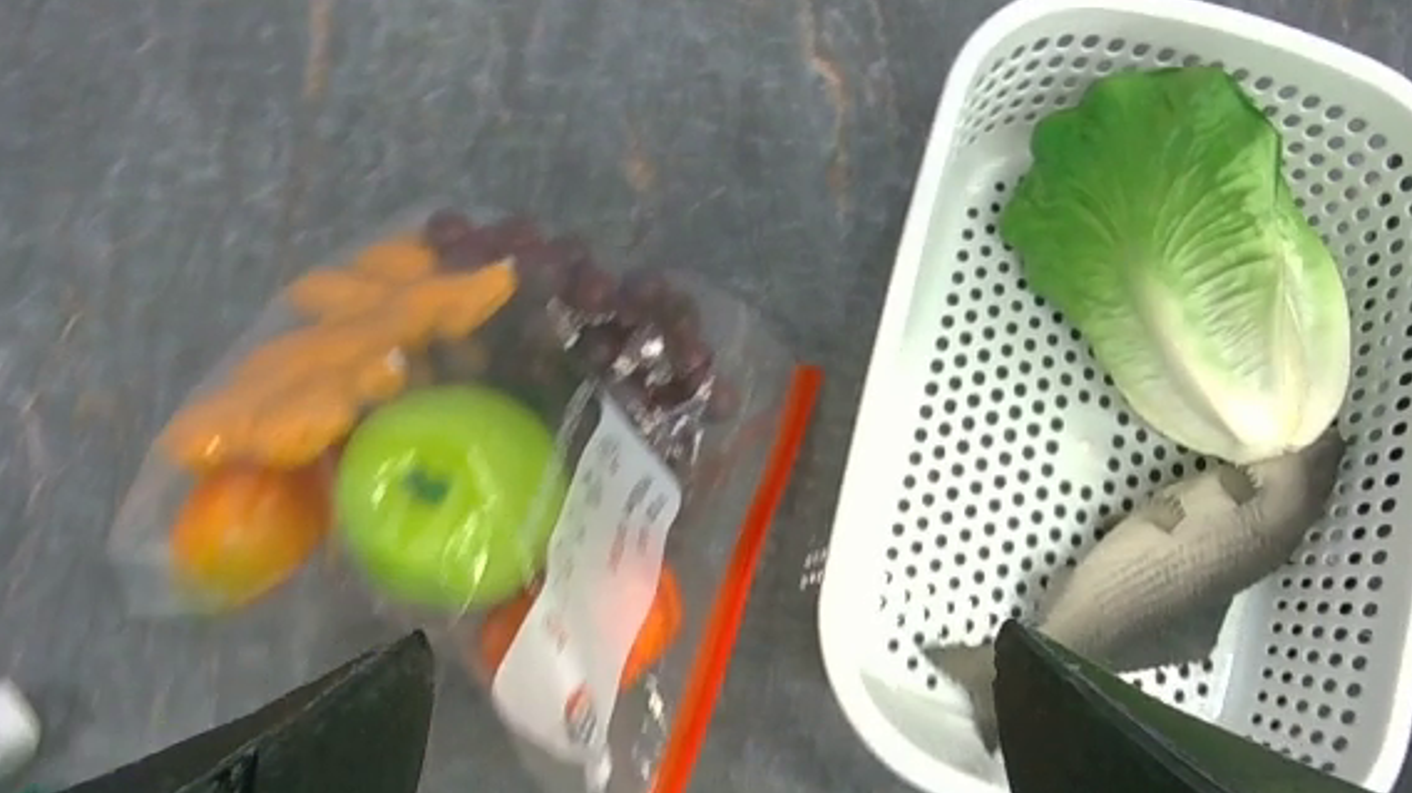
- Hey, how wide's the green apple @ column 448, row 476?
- About 74 mm across.
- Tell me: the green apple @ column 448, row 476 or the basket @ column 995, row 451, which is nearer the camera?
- The green apple is closer.
